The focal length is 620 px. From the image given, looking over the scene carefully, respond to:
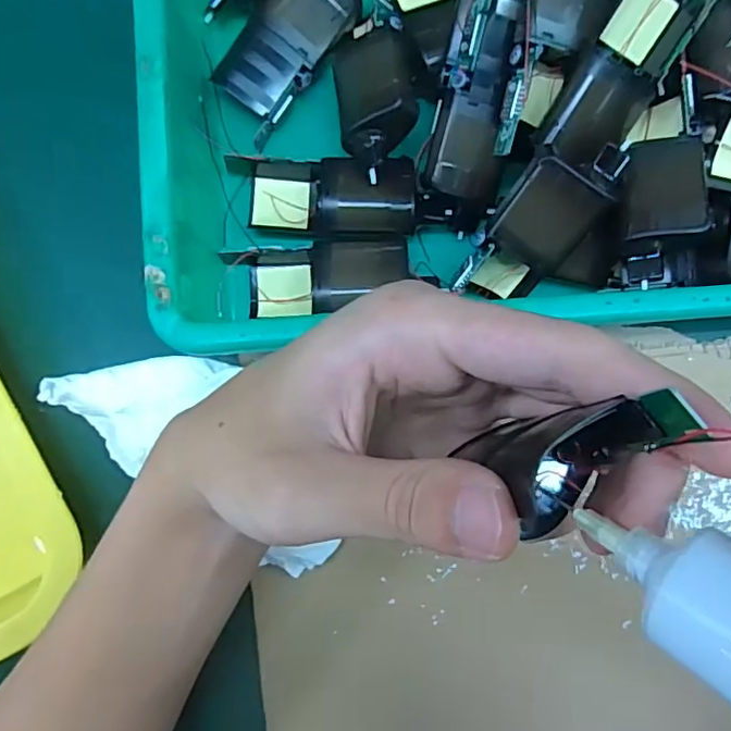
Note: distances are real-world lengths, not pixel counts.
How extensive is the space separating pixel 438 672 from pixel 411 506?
18.6 cm

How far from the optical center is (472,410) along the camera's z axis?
0.571ft

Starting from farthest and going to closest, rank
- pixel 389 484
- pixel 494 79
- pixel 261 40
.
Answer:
pixel 261 40
pixel 494 79
pixel 389 484

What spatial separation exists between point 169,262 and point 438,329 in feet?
0.47

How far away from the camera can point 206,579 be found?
0.21 meters

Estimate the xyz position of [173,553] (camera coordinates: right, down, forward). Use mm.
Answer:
(-61, 62, 211)

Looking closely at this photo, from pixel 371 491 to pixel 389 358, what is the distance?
3.3 cm

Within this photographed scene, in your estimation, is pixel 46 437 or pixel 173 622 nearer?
pixel 173 622

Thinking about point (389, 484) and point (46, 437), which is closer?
point (389, 484)

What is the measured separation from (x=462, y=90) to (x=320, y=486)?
0.20 meters

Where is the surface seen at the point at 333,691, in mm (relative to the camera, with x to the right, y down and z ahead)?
(-13, 151, 285)

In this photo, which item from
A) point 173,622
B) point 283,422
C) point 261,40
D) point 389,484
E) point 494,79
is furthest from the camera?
point 261,40

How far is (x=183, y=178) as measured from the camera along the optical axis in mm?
264

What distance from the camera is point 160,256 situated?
0.25 m

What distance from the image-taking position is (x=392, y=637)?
284 millimetres

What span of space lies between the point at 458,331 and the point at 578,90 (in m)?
0.16

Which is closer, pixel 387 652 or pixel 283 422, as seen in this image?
pixel 283 422

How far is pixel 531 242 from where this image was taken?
0.25 metres

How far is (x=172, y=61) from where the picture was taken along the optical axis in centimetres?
26.6

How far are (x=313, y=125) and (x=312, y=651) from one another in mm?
251

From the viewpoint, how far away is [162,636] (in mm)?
217

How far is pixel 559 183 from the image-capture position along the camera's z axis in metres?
0.24

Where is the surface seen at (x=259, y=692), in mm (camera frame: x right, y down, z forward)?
(-46, 151, 288)
